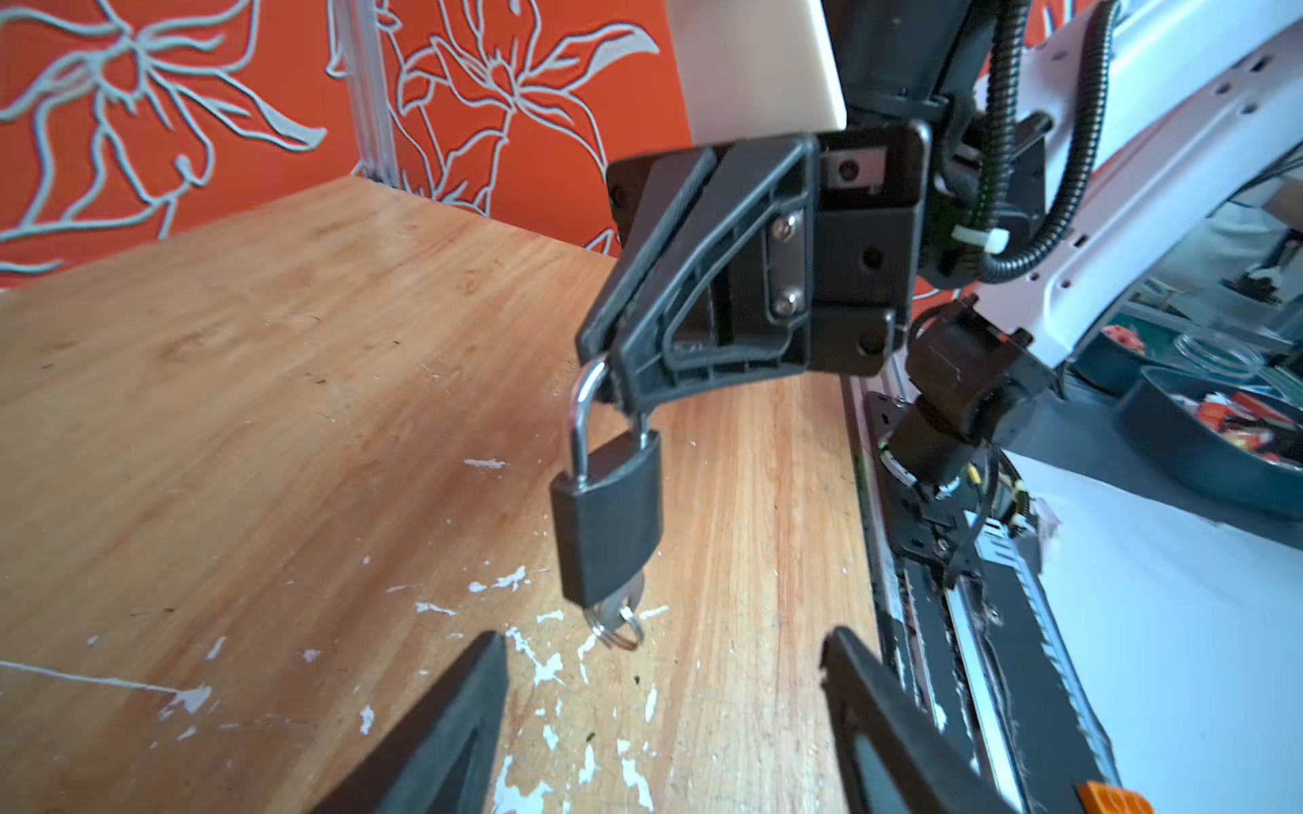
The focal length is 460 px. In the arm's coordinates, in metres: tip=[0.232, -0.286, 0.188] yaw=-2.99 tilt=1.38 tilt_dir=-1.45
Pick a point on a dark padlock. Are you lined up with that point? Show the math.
Dark padlock: pixel (610, 519)
Spot straight below the gripper: below the picture
Offset right in the picture ≈ -0.014 m
Offset up in the picture ≈ 0.017 m
Picture right, in the arm's axes = (cos(yaw), sin(yaw)) = (cos(-2.99), sin(-2.99)) = (-0.989, -0.151)
Picture up, in the arm's axes = (-sin(yaw), cos(yaw)) = (0.151, -0.989)
Move = offset right × picture right + offset up × picture up = -0.014 × (-0.989, -0.151) + 0.017 × (0.151, -0.989) = (0.016, -0.015) m
Goal = tip + move = (0.232, -0.286) + (0.016, -0.015) = (0.248, -0.301) m
Distance to move = √(0.016² + (-0.015)²) = 0.022 m
Lined up (within 0.02 m)? 0.022 ≥ 0.02, so no
